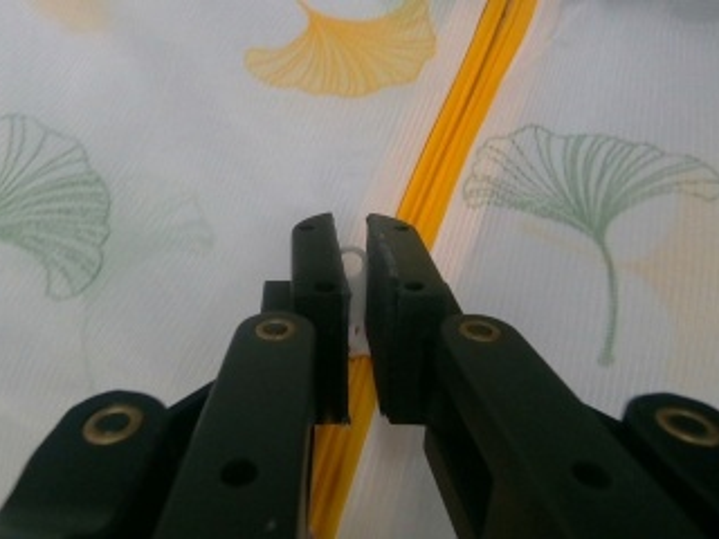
Find the distance between the surface at (43, 355) and the camera. Measure in mm. Return JSON. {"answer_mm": 100}
How far from the camera would you say the surface at (19, 297) is? Measure in mm. Return JSON. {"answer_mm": 103}
Does this frame include the orange zipper? Return JSON. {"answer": true}
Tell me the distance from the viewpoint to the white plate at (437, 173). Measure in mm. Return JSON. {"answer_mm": null}
